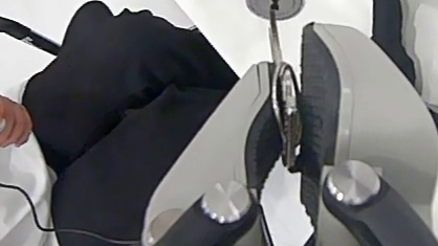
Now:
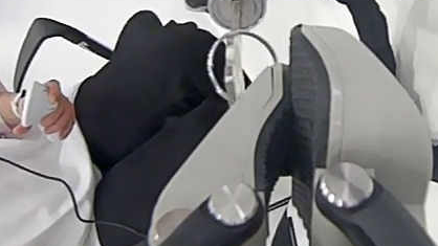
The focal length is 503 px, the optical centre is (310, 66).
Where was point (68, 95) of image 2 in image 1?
[13, 95]
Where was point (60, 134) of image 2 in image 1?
[14, 139]
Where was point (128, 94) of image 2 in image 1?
[83, 89]
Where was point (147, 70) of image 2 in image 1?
[101, 63]
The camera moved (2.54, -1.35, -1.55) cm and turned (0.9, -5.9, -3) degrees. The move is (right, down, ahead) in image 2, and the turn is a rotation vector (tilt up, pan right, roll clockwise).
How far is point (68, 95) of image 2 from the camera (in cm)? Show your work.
Same point in image 1: (13, 95)
Lens distortion: small
Without the rotation = (13, 95) rotated by (-0.9, 5.9, 3) degrees = (78, 88)
Disparity in x = 78 − 68 = 10 px
Pixels from centre = 78 − 310 = -232 px
Depth = (focal length × move right − pixels from centre × move ahead) ÷ disparity = (503 × 2.54 − (-232) × (-1.55)) ÷ 10 = (1277.62 − 359.6) ÷ 10 = 918.02 ÷ 10 = 91.8 cm
